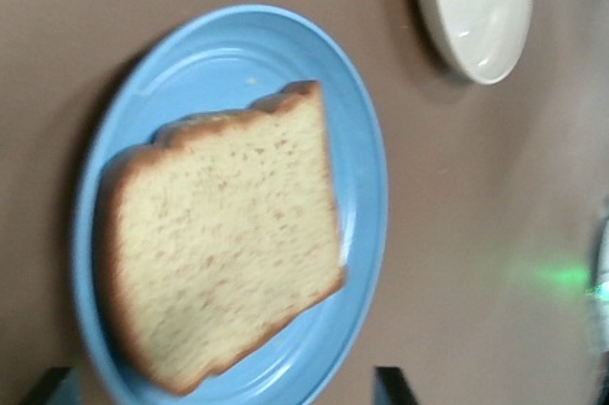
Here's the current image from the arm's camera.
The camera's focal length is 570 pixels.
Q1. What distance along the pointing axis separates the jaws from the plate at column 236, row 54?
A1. ~10.4cm

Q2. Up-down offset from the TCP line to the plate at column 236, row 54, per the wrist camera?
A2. 10.6cm up

